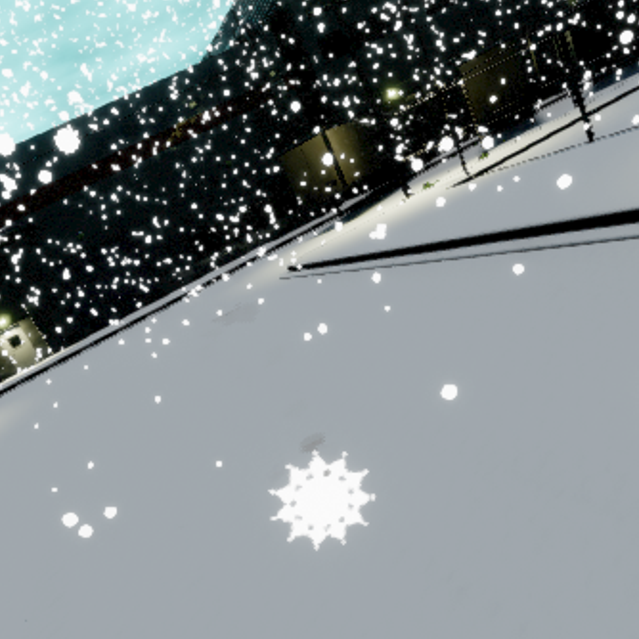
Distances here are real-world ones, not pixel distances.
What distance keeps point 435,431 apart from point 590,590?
2.50 m

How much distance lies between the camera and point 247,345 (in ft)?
43.1

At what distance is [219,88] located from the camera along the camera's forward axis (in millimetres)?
39617

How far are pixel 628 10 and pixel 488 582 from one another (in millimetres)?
35505

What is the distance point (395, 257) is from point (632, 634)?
1228 centimetres

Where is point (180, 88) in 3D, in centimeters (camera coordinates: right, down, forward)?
(-838, -1329, 3846)

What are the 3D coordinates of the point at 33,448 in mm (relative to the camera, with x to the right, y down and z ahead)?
(-6426, 2899, 13012)

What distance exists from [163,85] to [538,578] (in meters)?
39.3

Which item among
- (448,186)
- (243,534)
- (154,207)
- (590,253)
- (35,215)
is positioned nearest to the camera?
(243,534)

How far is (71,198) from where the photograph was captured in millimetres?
36326

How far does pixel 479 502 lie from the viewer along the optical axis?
13.7 feet

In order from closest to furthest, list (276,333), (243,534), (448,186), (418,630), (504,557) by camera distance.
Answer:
(418,630) → (504,557) → (243,534) → (276,333) → (448,186)

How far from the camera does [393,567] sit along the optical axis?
3857mm

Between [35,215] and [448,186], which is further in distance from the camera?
[35,215]

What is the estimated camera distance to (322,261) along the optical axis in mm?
18487

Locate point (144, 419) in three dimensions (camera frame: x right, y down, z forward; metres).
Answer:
(-3.23, 1.87, 10.90)

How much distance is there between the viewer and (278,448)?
6.73 meters

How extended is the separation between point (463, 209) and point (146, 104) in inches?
1098

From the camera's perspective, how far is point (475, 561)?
11.8 ft

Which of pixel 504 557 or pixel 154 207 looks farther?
pixel 154 207

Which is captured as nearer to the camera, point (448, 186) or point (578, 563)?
point (578, 563)

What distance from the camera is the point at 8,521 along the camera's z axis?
28.3 feet

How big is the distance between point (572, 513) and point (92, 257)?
37.0 m
